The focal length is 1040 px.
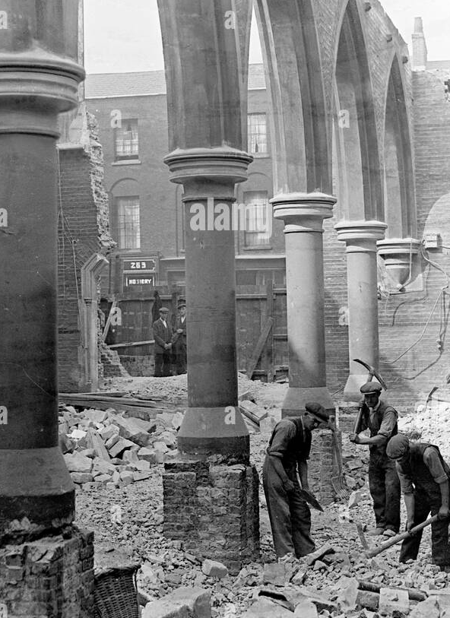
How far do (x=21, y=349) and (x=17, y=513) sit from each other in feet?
2.97

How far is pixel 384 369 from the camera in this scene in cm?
1935

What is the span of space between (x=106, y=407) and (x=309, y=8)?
6840 millimetres

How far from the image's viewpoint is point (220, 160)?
356 inches

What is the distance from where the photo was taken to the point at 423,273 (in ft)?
64.8

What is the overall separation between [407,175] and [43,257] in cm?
1523

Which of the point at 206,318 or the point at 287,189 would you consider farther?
the point at 287,189

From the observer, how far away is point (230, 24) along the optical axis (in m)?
9.42

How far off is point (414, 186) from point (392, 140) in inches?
41.6

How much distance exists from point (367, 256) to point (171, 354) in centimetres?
941

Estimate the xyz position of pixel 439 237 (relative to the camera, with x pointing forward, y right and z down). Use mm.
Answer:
(20275, 4203, -1399)

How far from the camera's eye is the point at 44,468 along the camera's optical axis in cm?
593

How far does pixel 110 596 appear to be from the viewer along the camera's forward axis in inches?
253

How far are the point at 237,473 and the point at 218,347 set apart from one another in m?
1.09

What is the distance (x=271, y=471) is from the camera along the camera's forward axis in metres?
8.77

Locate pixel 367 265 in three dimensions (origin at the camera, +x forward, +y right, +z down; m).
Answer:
(16.10, 2.21, -0.67)

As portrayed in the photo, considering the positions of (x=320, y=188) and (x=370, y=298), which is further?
(x=370, y=298)

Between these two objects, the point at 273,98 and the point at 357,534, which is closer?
the point at 357,534

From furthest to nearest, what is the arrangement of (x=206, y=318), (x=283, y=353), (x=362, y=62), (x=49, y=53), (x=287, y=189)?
(x=283, y=353) > (x=362, y=62) > (x=287, y=189) > (x=206, y=318) > (x=49, y=53)

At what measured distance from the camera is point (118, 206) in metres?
35.6

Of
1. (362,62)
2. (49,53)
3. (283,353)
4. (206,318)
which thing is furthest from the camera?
(283,353)

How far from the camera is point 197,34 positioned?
9320 millimetres

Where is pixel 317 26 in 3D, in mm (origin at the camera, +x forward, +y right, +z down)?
(13086, 1178, -3605)
